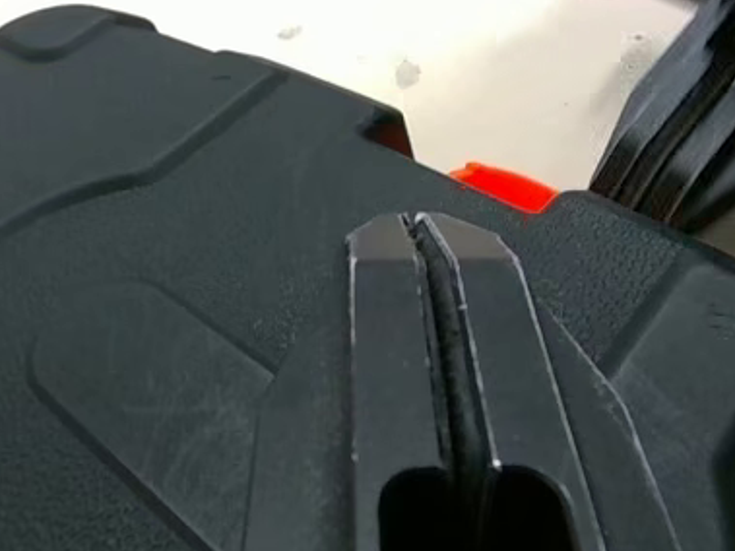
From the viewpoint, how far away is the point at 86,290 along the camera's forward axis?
129 millimetres

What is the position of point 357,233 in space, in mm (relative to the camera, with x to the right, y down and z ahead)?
(-1, -5, 86)

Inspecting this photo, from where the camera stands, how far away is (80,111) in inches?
7.13

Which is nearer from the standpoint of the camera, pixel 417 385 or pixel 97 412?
pixel 417 385

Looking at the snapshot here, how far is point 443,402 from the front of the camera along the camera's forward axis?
62mm

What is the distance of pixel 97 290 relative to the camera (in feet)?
0.421

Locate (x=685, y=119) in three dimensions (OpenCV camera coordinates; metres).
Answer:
(0.074, -0.036, 0.174)

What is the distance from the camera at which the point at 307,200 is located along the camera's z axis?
14.1cm

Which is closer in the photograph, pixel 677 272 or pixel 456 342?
pixel 456 342

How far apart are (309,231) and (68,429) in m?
0.051

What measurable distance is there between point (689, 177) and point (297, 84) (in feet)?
0.295

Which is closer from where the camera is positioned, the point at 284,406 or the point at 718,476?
the point at 284,406

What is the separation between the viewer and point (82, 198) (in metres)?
0.149

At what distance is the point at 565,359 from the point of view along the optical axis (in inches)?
2.61

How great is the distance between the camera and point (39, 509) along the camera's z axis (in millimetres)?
98

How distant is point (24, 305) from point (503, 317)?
92 millimetres

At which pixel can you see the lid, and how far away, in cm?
(43,299), 12.9 cm

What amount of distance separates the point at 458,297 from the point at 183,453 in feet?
0.162
